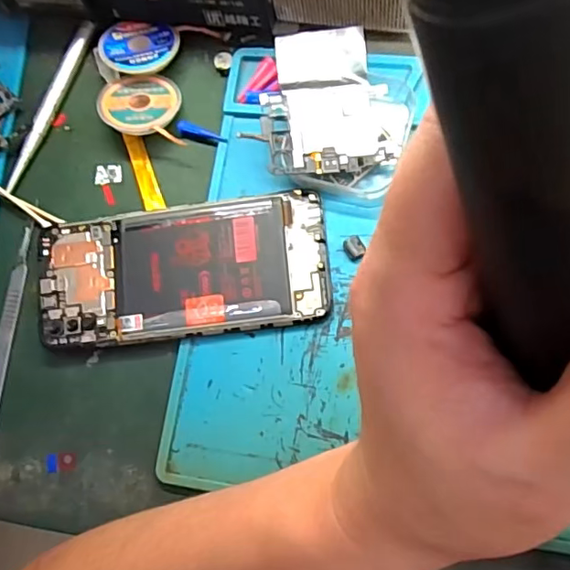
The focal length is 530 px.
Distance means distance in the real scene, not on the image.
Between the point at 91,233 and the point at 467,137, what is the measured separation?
0.880ft

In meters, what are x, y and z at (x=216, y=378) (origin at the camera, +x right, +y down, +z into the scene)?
(-0.036, 0.051, 0.279)

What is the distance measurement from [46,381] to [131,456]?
65 mm

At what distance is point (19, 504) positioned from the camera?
28.1cm

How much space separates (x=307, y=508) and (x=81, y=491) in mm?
169

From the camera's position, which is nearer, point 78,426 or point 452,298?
point 452,298

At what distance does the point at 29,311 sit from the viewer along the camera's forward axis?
0.305 m

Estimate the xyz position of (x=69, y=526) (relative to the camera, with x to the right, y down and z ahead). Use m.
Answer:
(-0.114, 0.129, 0.271)

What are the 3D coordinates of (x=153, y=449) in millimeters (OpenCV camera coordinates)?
(-69, 87, 272)

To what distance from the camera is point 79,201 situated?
0.327 metres

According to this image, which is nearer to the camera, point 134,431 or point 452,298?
point 452,298

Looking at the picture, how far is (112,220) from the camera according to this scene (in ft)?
1.006

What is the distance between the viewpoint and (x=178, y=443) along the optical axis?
10.66 inches

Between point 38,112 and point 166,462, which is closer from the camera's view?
point 166,462

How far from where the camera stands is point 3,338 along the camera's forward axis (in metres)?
0.308

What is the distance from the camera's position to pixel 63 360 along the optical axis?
11.61 inches

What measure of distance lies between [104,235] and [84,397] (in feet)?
0.293

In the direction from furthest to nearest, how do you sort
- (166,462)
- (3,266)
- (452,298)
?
(3,266) → (166,462) → (452,298)

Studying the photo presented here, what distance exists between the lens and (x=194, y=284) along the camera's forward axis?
0.935ft

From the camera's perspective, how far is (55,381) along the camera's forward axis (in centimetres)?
29.3

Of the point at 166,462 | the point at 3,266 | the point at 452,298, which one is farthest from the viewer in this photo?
the point at 3,266

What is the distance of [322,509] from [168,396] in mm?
144

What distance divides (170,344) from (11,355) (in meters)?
0.093
